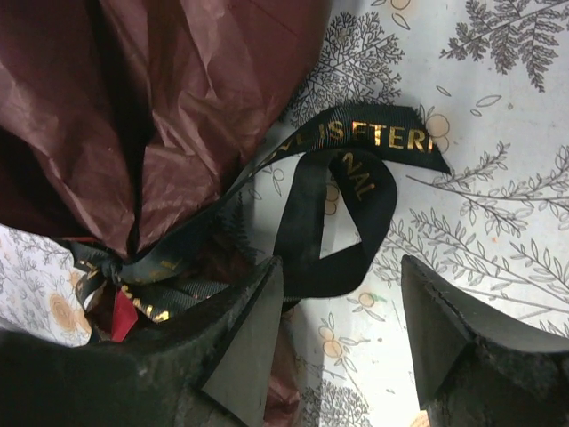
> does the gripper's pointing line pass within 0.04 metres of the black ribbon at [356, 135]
yes
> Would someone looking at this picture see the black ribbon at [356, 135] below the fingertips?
no
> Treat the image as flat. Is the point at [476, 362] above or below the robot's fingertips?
below
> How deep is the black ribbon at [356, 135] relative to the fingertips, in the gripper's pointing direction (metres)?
0.056
